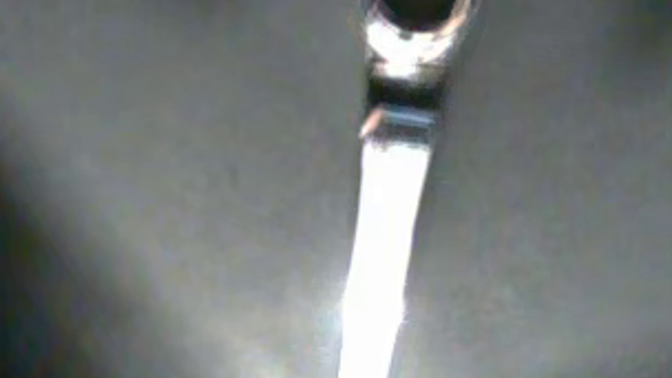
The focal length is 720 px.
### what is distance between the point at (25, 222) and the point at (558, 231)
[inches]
4.3 inches

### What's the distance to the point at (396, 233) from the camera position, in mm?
133 millimetres

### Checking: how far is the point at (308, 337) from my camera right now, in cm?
15.6 centimetres

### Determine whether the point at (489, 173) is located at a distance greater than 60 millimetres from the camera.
Yes

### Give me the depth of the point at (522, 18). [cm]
12.3 centimetres

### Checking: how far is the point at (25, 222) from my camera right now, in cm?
15.2 centimetres

